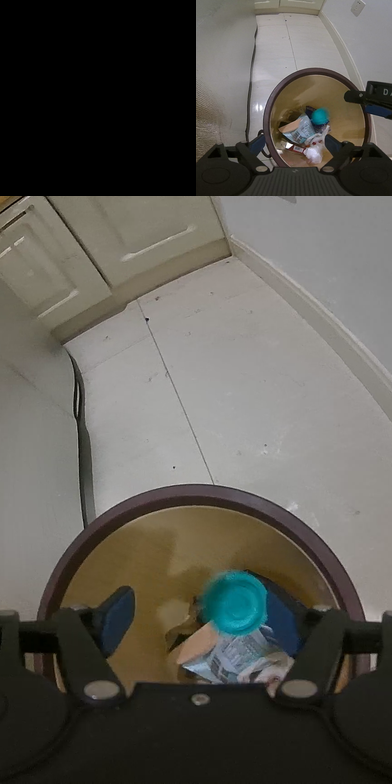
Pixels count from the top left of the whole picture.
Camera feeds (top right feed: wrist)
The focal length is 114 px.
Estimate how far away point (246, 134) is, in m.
0.400
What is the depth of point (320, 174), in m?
0.057
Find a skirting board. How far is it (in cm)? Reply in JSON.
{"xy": [343, 49], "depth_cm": 57.5}
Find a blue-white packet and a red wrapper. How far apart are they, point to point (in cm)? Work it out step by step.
Blue-white packet: at (303, 129), depth: about 38.5 cm
Red wrapper: at (296, 149), depth: about 37.7 cm
Gap across the image: about 7.1 cm
Depth gap = 38.5 - 37.7 = 0.8 cm
Total distance = sqrt(gap across the image^2 + depth gap^2) = sqrt(7.1^2 + 0.8^2) = 7.1 cm
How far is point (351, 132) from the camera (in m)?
0.288
